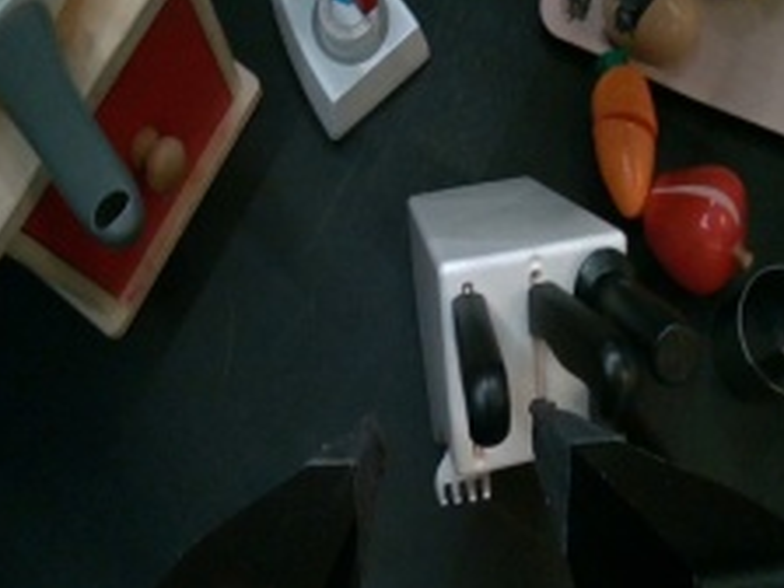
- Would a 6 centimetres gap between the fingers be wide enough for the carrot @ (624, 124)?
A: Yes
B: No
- A
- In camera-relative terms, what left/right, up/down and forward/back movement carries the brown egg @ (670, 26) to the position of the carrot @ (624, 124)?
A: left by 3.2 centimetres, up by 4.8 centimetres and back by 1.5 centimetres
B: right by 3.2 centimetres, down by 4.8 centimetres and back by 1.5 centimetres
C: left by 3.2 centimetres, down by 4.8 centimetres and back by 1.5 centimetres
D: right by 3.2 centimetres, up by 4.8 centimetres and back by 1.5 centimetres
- C
